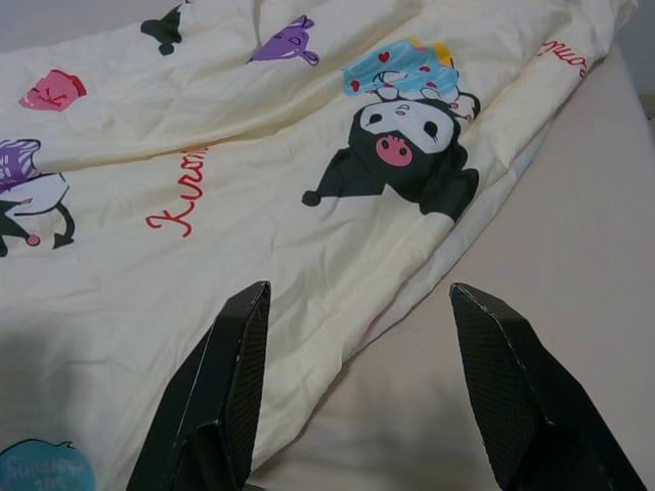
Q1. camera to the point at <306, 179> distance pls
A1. 399 millimetres

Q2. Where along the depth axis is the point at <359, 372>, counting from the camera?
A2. 333 millimetres

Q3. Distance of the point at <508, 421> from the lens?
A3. 80 millimetres

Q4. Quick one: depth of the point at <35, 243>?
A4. 377 millimetres

